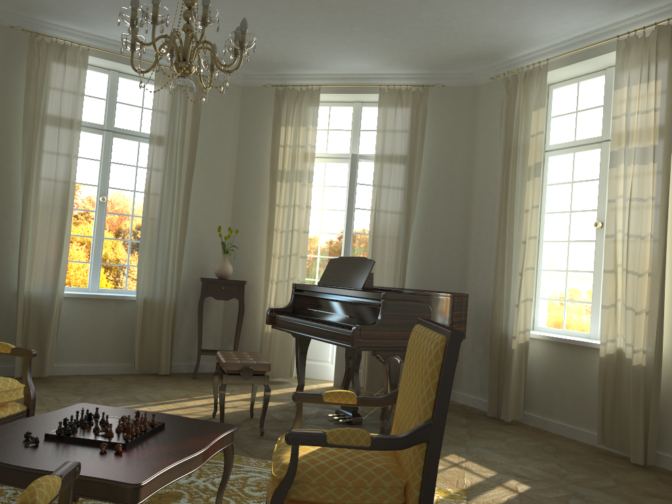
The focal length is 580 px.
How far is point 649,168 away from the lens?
4.54 metres

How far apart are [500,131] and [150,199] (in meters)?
3.83

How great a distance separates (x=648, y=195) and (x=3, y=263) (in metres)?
5.92

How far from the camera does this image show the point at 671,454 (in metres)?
4.38

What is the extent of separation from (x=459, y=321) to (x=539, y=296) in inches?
42.4

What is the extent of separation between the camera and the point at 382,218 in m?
6.45

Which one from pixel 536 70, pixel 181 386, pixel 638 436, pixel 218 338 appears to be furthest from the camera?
pixel 218 338

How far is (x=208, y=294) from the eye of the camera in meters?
6.52

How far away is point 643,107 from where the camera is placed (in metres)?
4.60

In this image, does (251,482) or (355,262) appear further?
(355,262)

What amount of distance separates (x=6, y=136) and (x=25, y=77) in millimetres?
618

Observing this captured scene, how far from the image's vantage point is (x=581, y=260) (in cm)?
554

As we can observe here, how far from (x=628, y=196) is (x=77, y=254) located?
18.2ft

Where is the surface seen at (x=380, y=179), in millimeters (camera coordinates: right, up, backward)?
(490, 802, -6436)

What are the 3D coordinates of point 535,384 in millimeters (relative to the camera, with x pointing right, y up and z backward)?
(1879, -1249, -5471)

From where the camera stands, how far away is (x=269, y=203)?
22.2ft

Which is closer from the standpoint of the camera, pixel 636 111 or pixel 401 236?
pixel 636 111

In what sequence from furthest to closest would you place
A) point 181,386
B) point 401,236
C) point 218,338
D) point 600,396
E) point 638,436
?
point 218,338 → point 401,236 → point 181,386 → point 600,396 → point 638,436

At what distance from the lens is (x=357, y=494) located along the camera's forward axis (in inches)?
81.9

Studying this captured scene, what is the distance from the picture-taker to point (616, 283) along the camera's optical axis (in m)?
4.73

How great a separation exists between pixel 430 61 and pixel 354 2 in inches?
57.4

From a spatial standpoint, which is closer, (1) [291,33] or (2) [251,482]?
(2) [251,482]

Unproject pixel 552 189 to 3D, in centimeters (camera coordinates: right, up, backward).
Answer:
(219, 63, -589)
